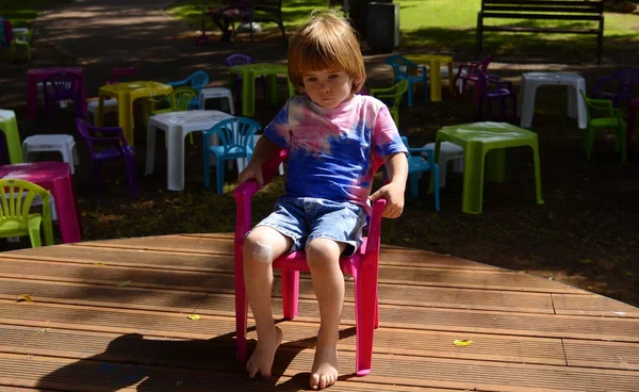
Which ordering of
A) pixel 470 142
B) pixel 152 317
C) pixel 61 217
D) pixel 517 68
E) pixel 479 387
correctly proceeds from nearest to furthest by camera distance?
pixel 479 387, pixel 152 317, pixel 61 217, pixel 470 142, pixel 517 68

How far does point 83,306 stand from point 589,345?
6.78 feet

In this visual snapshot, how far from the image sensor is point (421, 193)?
8.08 meters

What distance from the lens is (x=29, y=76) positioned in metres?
11.1

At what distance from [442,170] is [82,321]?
5087 mm

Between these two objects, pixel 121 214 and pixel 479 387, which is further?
pixel 121 214

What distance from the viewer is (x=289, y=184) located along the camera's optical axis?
341 centimetres

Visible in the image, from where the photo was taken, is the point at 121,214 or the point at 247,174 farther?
the point at 121,214

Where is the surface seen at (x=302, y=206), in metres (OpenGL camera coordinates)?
(-0.06, -0.04, -3.28)

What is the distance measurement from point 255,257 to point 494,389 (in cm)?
93

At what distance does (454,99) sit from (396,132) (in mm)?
8946

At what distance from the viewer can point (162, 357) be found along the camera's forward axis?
3297 mm

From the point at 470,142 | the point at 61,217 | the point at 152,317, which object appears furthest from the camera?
the point at 470,142

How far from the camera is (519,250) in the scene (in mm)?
6527

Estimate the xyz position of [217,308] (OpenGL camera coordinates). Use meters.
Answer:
(-0.43, -0.47, -3.77)

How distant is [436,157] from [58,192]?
3.49 meters

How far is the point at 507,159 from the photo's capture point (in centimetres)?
917

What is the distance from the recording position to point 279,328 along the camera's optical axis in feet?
10.9

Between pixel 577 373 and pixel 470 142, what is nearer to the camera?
pixel 577 373

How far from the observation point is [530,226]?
711cm

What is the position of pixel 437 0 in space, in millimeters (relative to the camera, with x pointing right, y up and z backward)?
(3515, 5838, -26719)

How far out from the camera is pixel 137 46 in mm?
17766

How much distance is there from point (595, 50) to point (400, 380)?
14.1 meters
